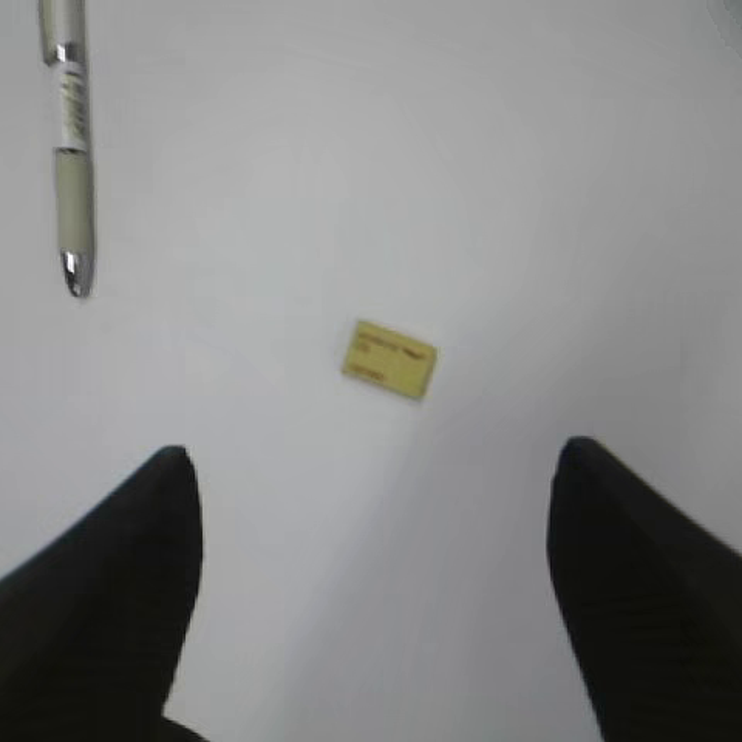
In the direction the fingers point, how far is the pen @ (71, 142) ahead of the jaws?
Estimated 19.3 centimetres.

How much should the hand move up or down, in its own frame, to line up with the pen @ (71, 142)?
Go 2.3 centimetres up.

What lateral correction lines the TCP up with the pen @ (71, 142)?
About 11.0 centimetres to the left, I think.

